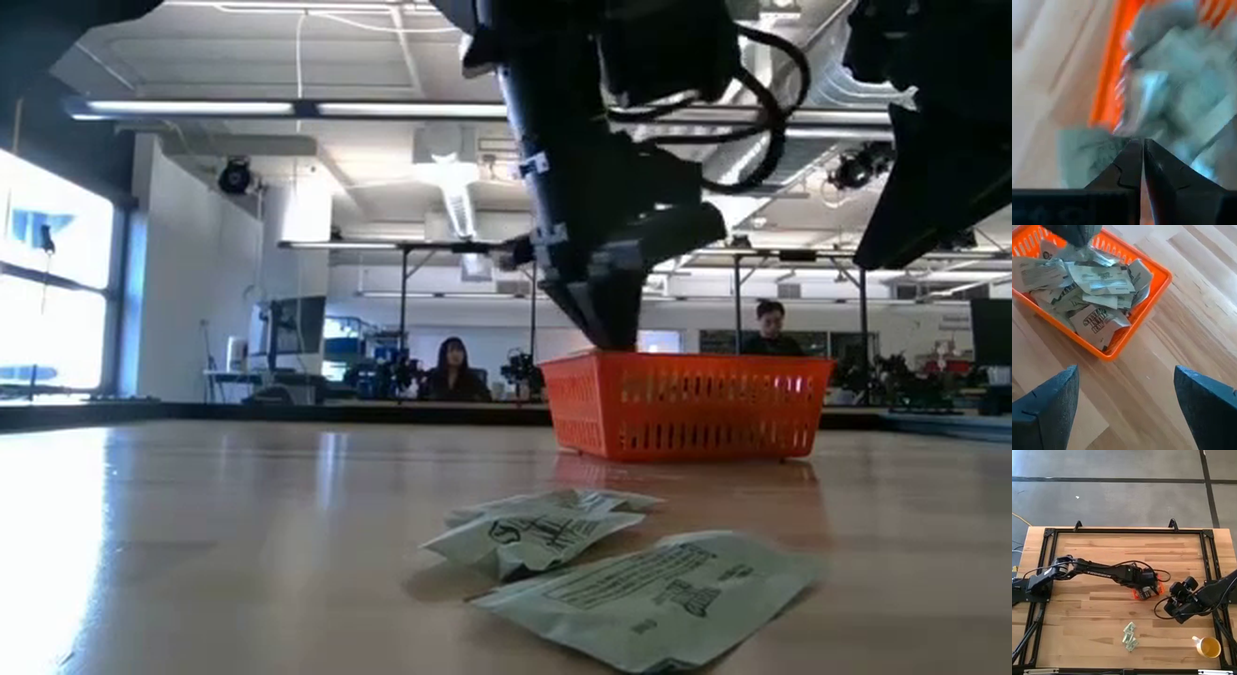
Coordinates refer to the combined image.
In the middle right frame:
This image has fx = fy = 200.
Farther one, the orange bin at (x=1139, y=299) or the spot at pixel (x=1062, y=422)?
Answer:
orange bin at (x=1139, y=299)
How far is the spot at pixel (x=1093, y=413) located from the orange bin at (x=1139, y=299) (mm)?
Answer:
123
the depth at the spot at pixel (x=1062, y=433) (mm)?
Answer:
79
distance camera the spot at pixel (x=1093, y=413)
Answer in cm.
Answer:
20.1
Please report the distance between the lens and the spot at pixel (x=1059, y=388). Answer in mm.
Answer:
75
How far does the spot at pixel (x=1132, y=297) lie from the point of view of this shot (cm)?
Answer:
20.6
